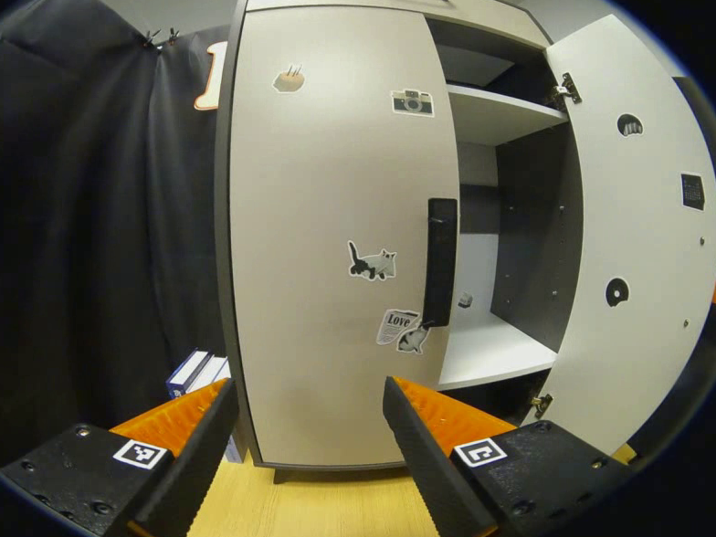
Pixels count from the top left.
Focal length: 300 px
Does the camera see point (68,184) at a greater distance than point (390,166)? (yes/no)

yes

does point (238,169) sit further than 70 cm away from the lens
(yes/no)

no

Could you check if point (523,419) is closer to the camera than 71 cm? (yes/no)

yes

